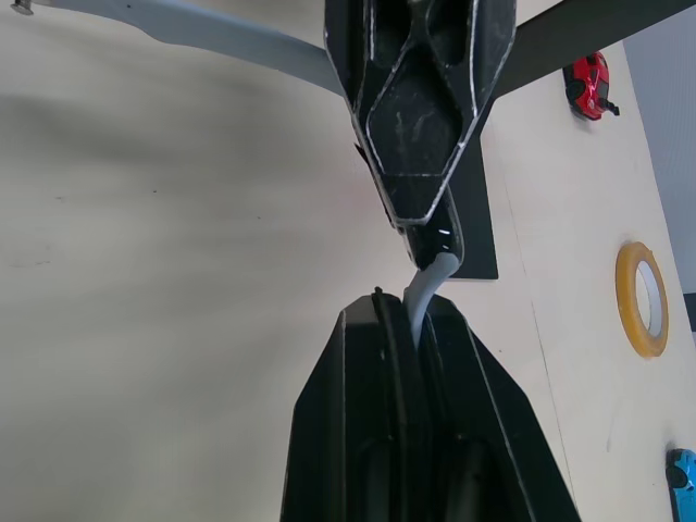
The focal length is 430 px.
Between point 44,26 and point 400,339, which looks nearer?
point 400,339

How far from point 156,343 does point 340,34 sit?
0.11 meters

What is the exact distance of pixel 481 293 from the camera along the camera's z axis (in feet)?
0.84

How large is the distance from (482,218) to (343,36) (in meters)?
0.22

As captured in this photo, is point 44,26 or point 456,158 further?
point 44,26

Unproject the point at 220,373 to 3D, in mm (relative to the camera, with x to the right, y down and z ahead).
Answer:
(-42, 37, 143)

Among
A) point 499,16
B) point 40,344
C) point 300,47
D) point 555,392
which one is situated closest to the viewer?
point 499,16

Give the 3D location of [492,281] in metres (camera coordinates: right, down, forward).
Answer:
(0.089, 0.013, 0.267)

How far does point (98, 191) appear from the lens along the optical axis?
5.07 inches

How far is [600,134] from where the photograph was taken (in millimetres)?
454

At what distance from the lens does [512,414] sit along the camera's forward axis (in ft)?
0.20

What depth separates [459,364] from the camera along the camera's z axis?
0.219 feet

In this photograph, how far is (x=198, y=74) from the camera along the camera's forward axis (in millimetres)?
157

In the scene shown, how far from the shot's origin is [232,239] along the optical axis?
15.5 centimetres

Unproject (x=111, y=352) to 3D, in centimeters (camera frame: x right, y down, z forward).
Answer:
(-6.9, 2.7, 12.4)

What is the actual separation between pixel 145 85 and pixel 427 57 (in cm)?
11.6

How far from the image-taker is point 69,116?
5.00 inches

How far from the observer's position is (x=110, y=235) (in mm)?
129

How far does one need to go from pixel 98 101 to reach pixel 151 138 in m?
0.02

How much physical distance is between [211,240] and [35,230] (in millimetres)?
51

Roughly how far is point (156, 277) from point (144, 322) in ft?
0.05

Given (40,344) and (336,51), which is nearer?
(336,51)

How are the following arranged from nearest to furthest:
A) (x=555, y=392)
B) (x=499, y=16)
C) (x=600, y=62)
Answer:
(x=499, y=16) < (x=555, y=392) < (x=600, y=62)
